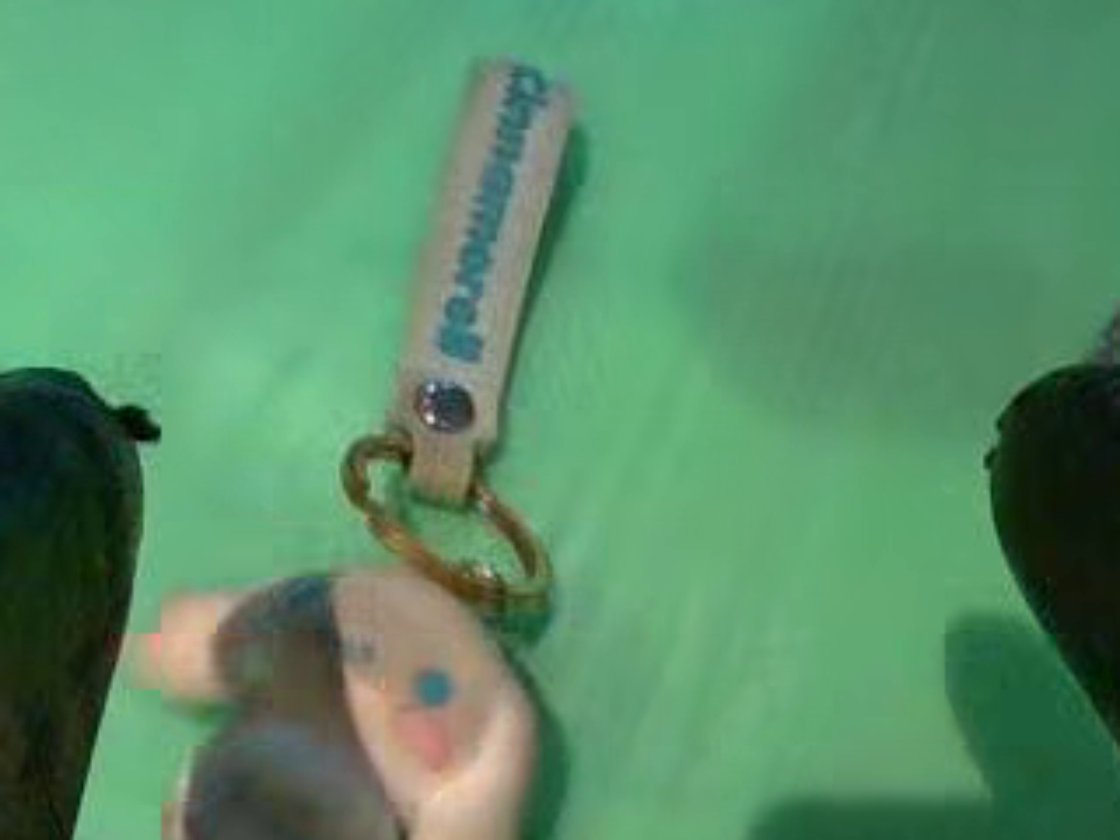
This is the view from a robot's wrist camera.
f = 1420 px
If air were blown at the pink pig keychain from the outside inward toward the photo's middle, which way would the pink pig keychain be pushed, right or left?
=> Right.
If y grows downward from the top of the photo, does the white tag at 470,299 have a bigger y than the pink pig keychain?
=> No.
